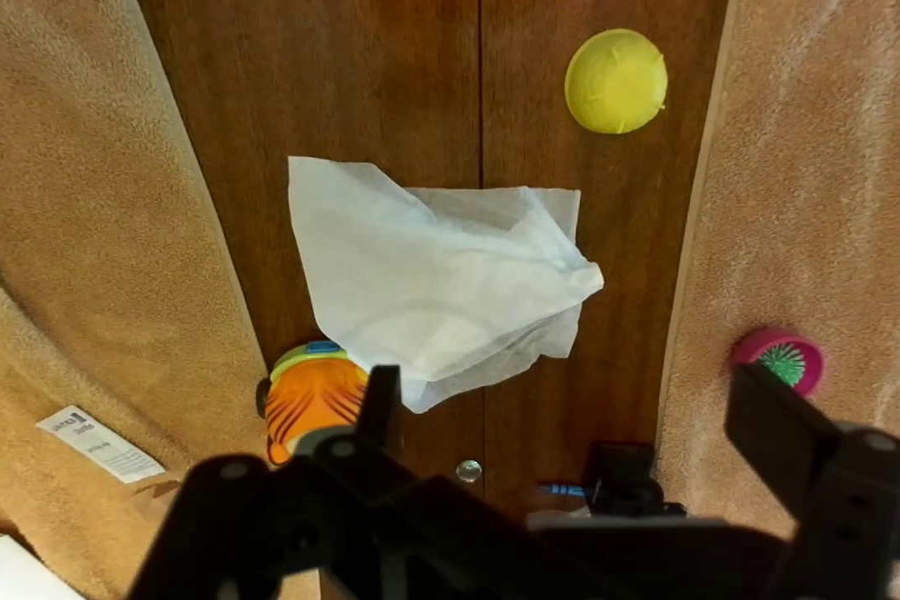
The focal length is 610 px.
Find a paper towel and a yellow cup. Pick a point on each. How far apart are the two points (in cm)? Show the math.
Paper towel: pixel (441, 283), depth ≈ 41.4 cm
Yellow cup: pixel (618, 82), depth ≈ 34.1 cm
Gap in the image plane ≈ 14.9 cm
Depth gap = 41.4 − 34.1 = 7.3 cm
Total distance = √(gap in the image plane² + depth gap²) = √(14.9² + 7.3²) = 16.6 cm
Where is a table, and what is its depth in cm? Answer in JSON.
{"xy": [399, 100], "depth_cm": 37.2}
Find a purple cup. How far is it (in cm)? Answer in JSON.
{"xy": [752, 341], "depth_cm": 44.2}
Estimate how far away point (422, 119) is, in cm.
37.7
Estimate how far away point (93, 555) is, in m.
0.504
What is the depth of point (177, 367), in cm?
43.5
